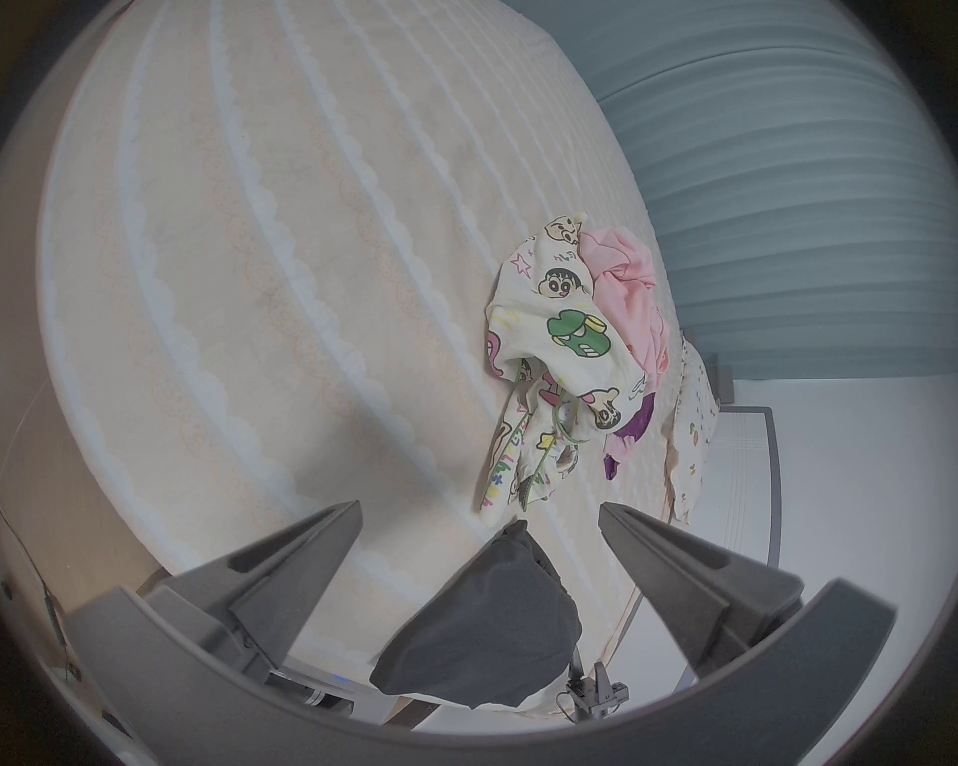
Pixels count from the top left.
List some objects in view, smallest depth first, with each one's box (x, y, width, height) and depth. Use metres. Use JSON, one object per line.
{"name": "white cartoon print clothing", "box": [480, 215, 166, 312], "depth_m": 0.166}
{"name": "pink clothing", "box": [579, 227, 91, 167], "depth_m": 0.217}

